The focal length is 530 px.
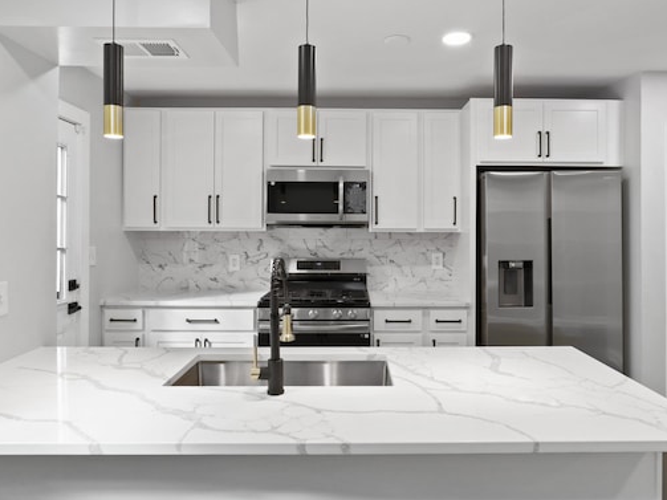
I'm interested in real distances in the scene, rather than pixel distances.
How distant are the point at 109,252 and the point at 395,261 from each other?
212 cm

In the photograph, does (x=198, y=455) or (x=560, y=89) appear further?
(x=560, y=89)

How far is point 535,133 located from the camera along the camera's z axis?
362 cm

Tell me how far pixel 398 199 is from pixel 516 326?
122 cm

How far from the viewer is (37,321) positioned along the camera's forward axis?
7.36 ft

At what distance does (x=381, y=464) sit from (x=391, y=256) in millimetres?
2986

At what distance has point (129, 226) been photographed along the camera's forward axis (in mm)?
3954

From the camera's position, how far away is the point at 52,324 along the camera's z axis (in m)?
2.37

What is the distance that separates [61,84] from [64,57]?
97 centimetres

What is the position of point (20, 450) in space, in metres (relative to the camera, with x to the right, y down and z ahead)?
(-0.69, 0.44, 1.22)

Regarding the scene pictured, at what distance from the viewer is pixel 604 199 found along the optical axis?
3.45 m

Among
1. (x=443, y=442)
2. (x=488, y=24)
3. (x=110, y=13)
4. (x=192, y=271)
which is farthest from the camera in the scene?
(x=192, y=271)

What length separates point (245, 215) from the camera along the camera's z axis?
3.94 m

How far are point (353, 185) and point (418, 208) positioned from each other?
1.68ft

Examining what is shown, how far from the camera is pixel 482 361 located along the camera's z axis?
1.96m

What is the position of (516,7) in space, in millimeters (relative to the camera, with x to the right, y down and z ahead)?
(857, -1136, 2451)

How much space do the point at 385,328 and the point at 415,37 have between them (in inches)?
74.3

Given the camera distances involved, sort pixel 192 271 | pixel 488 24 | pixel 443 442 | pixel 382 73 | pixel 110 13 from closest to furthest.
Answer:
pixel 443 442 → pixel 110 13 → pixel 488 24 → pixel 382 73 → pixel 192 271

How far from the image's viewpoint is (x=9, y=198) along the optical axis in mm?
2060

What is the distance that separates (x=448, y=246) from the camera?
13.9 ft

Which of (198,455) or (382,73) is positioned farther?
(382,73)

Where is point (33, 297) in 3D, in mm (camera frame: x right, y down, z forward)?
(-1211, 192, 2214)

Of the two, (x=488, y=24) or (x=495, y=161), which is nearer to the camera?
(x=488, y=24)
